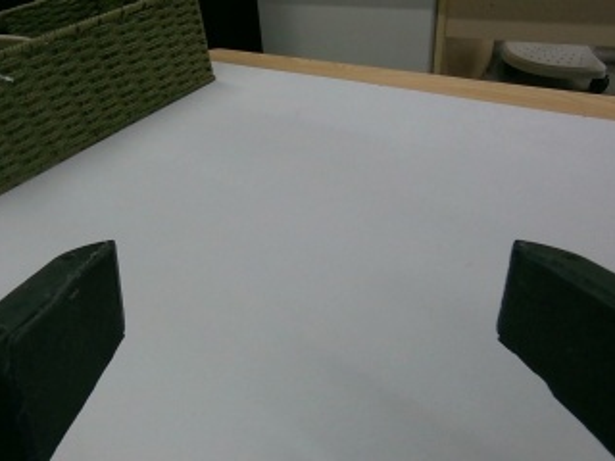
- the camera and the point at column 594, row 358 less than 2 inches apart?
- No.
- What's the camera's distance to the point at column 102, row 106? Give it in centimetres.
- About 45.1 centimetres.
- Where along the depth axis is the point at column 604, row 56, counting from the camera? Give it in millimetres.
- About 1758 millimetres.
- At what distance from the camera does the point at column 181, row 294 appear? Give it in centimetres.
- About 27.2 centimetres.
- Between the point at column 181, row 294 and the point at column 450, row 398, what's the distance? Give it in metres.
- About 0.170 metres.
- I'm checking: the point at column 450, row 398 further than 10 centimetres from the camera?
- Yes.
